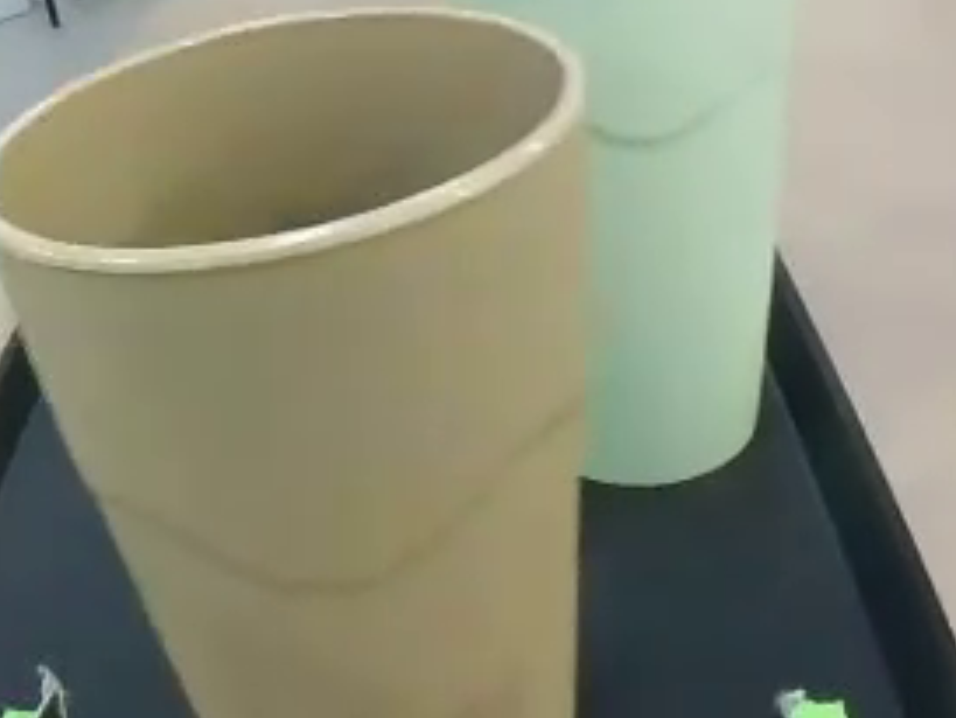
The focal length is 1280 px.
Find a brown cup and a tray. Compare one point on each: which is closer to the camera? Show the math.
Brown cup: at (306, 267), depth: about 14.0 cm
Tray: at (744, 583), depth: about 30.1 cm
Comparison: 14.0 < 30.1
Answer: brown cup
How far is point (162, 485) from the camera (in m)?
0.165
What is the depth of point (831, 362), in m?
0.344
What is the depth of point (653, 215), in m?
0.281
